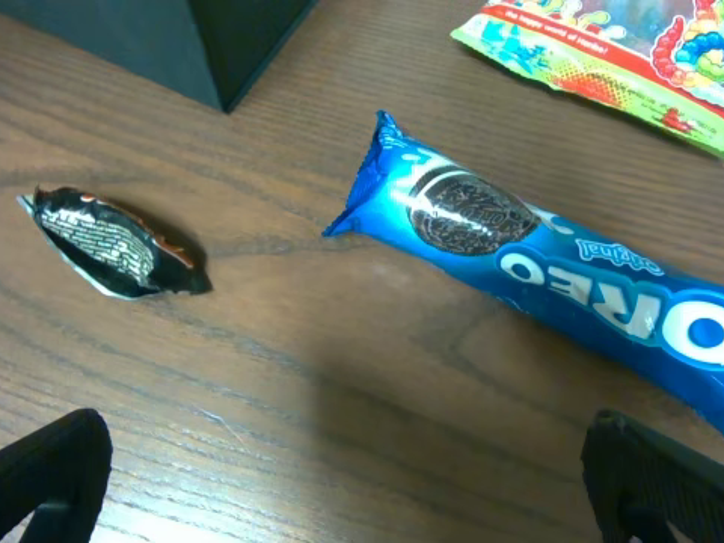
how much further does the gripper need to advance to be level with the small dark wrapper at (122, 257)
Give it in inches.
4.0 inches

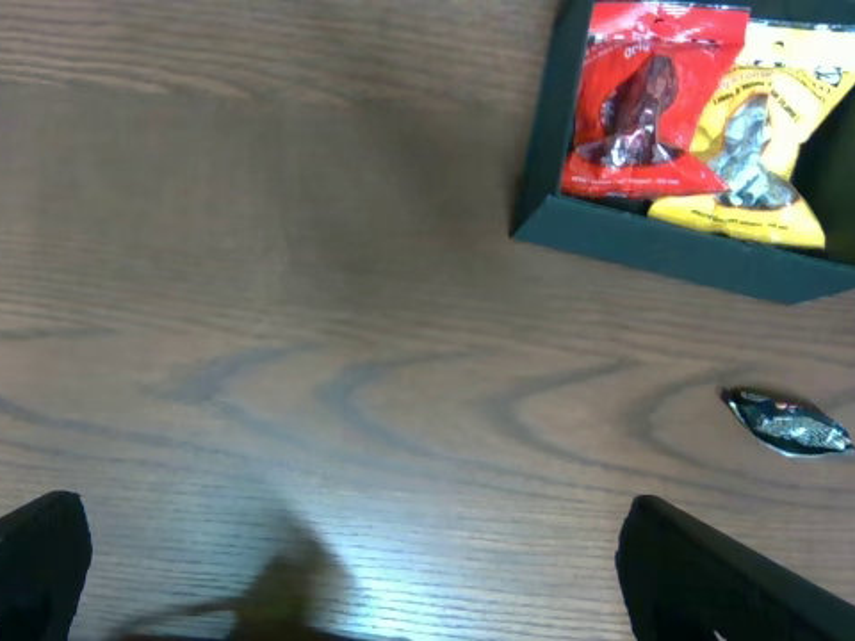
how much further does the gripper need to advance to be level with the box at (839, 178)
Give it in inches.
12.1 inches

